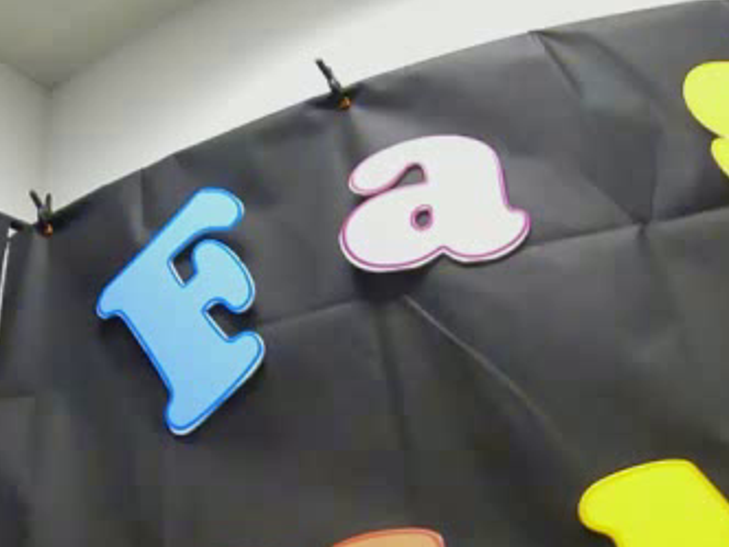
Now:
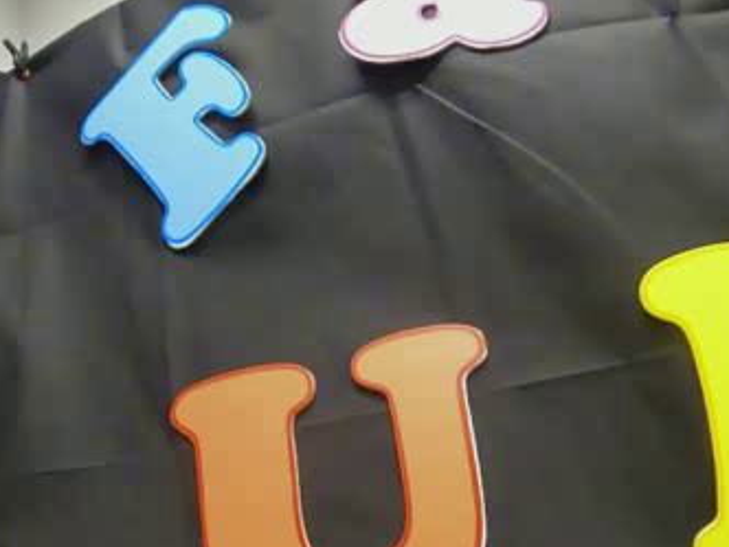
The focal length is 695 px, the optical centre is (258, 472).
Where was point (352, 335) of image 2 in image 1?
[328, 530]
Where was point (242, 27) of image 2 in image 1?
[252, 215]
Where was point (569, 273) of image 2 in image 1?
[521, 486]
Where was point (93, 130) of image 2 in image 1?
[108, 305]
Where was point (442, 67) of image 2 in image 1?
[428, 278]
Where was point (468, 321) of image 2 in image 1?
[430, 526]
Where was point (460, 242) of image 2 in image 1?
[428, 452]
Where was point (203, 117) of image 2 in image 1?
[210, 309]
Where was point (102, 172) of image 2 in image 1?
[113, 347]
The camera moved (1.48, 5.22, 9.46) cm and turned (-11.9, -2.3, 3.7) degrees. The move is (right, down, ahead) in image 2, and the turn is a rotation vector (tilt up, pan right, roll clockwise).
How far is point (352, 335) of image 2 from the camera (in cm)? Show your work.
Same point in image 1: (328, 530)
Lens distortion: too large to triangulate
Depth ≈ 60.6 cm
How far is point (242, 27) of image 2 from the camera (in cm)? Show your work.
Same point in image 1: (252, 215)
Lens distortion: too large to triangulate
Depth ≈ 66.9 cm
